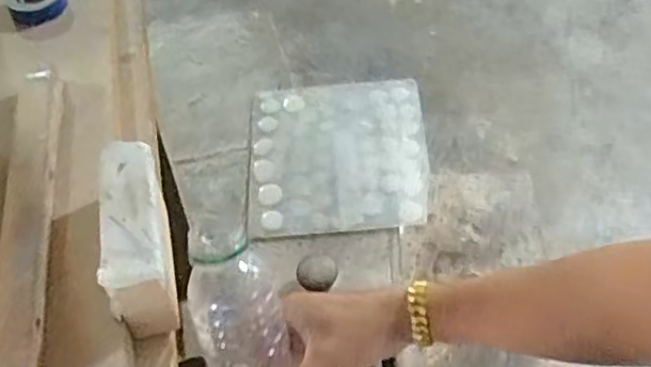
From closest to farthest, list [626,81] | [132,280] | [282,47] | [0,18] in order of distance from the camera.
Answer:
[132,280]
[0,18]
[626,81]
[282,47]

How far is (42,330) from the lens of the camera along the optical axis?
45.2 cm

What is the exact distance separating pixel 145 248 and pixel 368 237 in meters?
0.273

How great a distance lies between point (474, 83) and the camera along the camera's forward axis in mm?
1753

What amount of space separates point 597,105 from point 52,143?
4.780 feet

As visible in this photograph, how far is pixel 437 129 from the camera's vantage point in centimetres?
179.9

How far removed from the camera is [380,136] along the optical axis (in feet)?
2.416

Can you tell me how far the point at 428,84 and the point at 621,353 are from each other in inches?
62.71

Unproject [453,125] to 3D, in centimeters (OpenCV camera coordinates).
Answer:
(32.8, -15.0, 178.5)

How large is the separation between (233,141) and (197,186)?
14.2cm

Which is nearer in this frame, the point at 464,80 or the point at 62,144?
the point at 62,144

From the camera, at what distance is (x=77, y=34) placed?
0.670m

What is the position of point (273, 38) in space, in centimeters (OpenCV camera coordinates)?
(-14.3, -40.0, 192.2)

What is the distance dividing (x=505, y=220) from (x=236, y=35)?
47.82 inches

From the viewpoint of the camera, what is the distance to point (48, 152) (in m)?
0.546

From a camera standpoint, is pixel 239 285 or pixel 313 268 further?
pixel 313 268

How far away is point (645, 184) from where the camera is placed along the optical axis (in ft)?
5.506

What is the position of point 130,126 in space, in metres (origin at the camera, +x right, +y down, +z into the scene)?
(-0.175, -0.051, 0.623)

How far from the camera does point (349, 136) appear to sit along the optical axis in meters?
0.747

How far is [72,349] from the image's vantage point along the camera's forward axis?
45.1 centimetres

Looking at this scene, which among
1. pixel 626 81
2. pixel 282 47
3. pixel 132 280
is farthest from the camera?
pixel 282 47

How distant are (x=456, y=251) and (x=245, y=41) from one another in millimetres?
1209

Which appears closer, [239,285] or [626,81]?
[239,285]
